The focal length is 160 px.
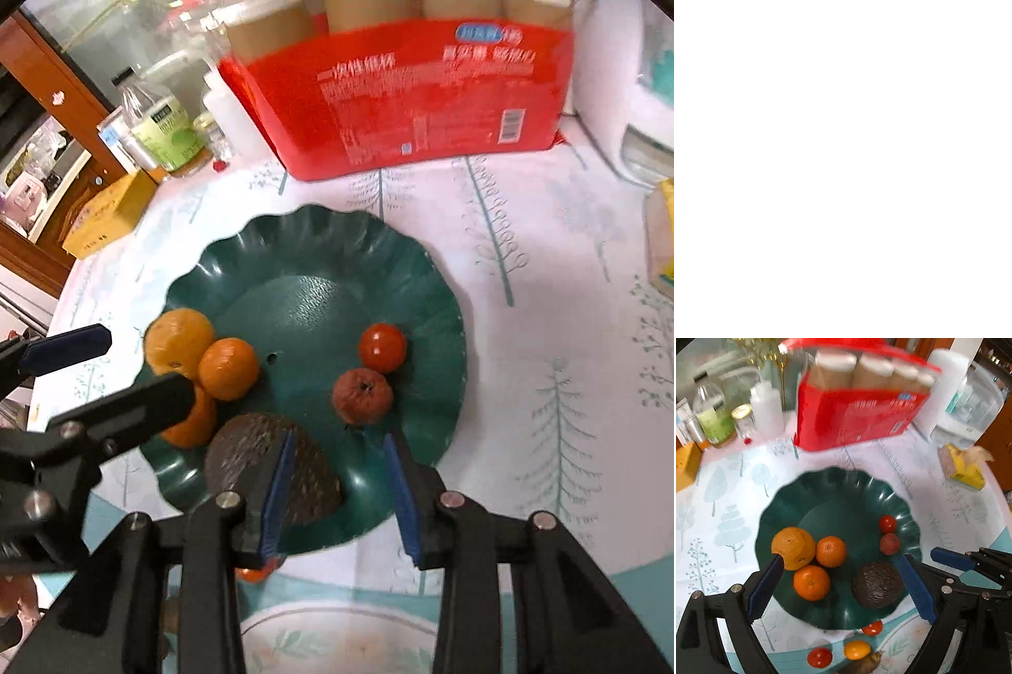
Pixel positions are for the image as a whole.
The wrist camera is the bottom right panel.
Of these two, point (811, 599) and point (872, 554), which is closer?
point (811, 599)

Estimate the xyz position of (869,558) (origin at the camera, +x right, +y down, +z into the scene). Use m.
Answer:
(0.037, 0.075, 0.219)

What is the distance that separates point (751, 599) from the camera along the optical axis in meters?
0.059

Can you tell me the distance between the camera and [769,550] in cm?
18.9

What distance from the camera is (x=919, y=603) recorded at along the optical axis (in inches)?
2.82

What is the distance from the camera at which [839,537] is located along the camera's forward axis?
0.226m

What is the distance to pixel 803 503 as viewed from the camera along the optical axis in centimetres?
23.5

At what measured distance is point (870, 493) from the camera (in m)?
0.258

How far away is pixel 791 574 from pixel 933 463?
15.24 inches

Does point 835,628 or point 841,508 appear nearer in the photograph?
point 835,628

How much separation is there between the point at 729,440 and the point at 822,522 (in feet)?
0.968

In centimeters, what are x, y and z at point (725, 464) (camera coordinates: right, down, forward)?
(-24.5, -9.0, 25.6)

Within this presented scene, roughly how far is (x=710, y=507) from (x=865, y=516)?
27.6cm

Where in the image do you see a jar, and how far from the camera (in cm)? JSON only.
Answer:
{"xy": [743, 418], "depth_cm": 25.2}

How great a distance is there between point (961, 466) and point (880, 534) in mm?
268

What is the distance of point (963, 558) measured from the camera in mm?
130

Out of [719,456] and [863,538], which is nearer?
[863,538]

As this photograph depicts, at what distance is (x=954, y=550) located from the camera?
254 millimetres
